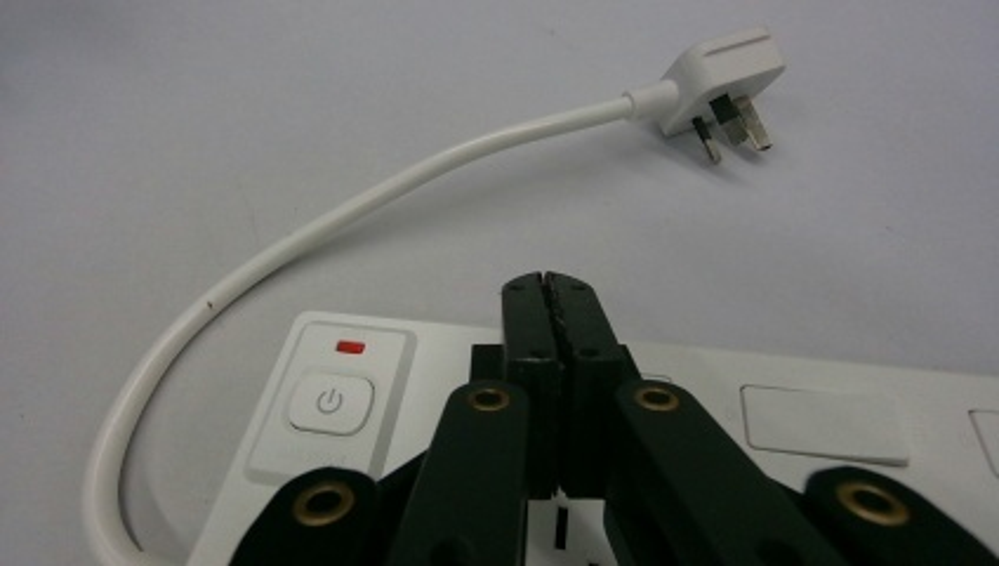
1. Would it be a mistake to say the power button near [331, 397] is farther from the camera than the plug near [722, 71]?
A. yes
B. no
A.
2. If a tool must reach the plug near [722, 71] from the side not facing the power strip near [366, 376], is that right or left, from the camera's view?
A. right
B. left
A.
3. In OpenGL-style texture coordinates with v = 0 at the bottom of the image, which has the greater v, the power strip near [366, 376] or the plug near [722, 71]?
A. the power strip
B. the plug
B.
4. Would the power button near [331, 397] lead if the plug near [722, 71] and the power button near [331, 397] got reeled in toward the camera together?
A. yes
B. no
A.
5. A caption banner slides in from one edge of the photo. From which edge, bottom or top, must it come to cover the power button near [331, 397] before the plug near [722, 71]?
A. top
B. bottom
B.
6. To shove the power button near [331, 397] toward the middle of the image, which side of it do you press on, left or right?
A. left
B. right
A.
